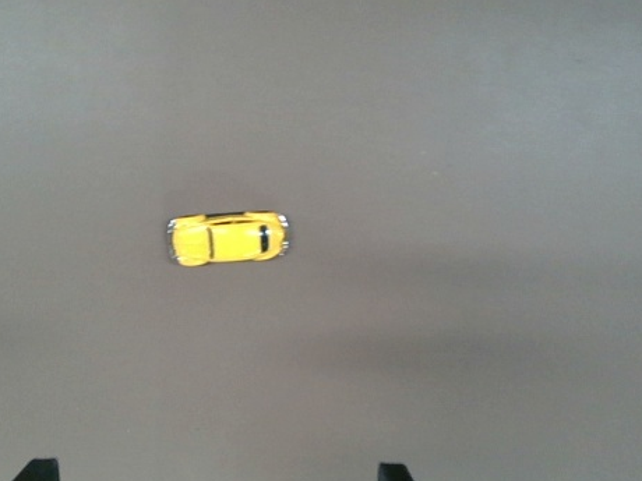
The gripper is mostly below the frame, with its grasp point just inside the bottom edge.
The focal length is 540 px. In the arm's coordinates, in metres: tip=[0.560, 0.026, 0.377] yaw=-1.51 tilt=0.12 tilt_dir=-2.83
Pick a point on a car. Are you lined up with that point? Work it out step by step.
Car: pixel (228, 240)
Spot straight below the gripper: (231, 256)
Offset right in the picture ≈ -0.003 m
Offset up in the picture ≈ 0.015 m
Picture right, in the arm's axes = (cos(yaw), sin(yaw)) = (cos(-1.51), sin(-1.51)) = (0.061, -0.998)
Picture up, in the arm's axes = (-sin(yaw), cos(yaw)) = (0.998, 0.061)
Move = offset right × picture right + offset up × picture up = -0.003 × (0.061, -0.998) + 0.015 × (0.998, 0.061) = (0.015, 0.004) m
New position = tip + move = (0.560, 0.026) + (0.015, 0.004) = (0.575, 0.030) m
Length of the move = √(0.015² + 0.004²) = 0.016 m
Lined up (within 0.02 m)? 0.016 < 0.02, so yes
